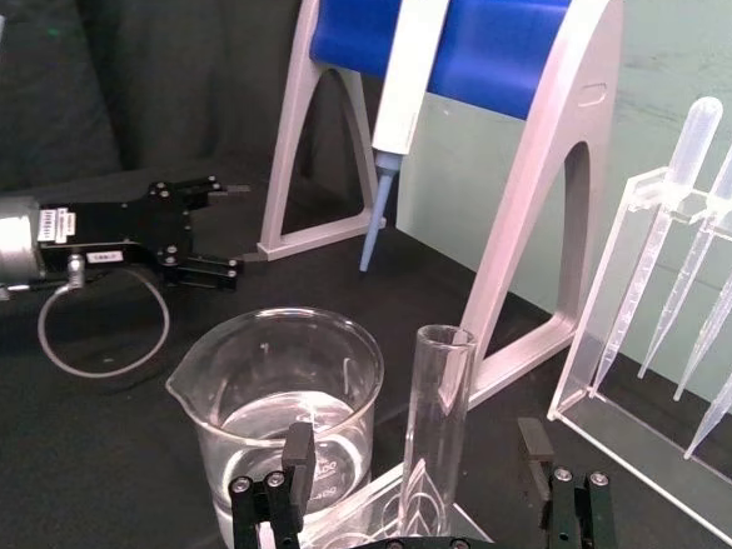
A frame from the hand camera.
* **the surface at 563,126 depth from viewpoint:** 28.3cm
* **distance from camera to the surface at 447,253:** 97.2cm
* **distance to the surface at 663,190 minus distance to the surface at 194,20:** -44.2cm
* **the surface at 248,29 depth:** 74.8cm
